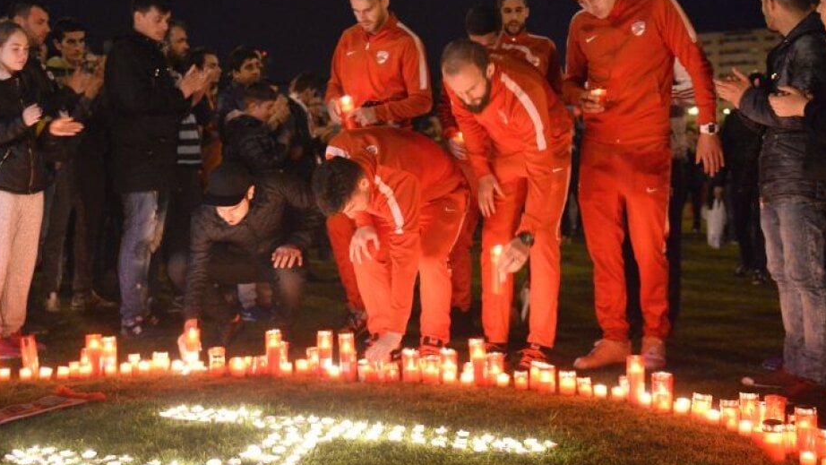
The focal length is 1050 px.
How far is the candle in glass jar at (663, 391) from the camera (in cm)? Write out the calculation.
Edges: (662, 370), (662, 411)
Physical span ≈ 21.6 cm
Span in pixels = 411 - 370 = 41 px
Distance from the camera = focal length × physical span / span in pixels = 1050 × 21.6 / 41 = 553.2 cm
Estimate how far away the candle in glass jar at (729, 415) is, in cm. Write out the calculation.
Edges: (729, 399), (729, 430)
Physical span ≈ 15.2 cm
Span in pixels = 430 - 399 = 31 px
Distance from the camera = focal length × physical span / span in pixels = 1050 × 15.2 / 31 = 514.8 cm
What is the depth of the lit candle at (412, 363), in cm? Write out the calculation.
Edges: (411, 348), (411, 382)
Physical span ≈ 20.4 cm
Span in pixels = 382 - 348 = 34 px
Distance from the camera = focal length × physical span / span in pixels = 1050 × 20.4 / 34 = 630.0 cm
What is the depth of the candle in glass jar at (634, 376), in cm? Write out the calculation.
Edges: (633, 355), (636, 403)
Physical span ≈ 26.5 cm
Span in pixels = √((636 - 633)² + (403 - 355)²) = 48 px
Distance from the camera = focal length × physical span / span in pixels = 1050 × 26.5 / 48 = 579.7 cm
